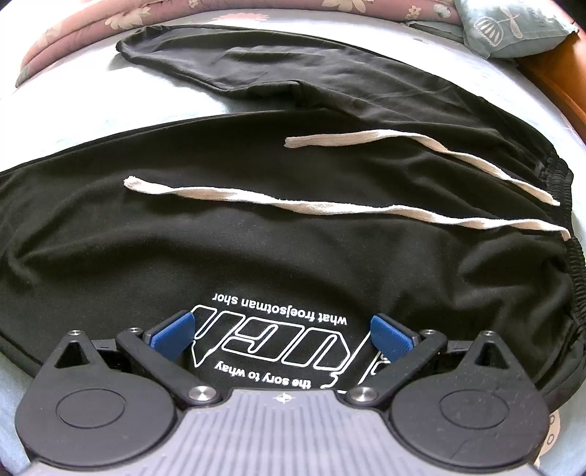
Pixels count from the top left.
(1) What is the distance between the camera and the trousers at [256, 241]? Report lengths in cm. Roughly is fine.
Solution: 17
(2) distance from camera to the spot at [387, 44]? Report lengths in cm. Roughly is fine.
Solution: 38
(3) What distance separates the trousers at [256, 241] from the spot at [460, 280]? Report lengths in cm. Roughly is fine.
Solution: 13
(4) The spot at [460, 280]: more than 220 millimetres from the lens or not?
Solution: no
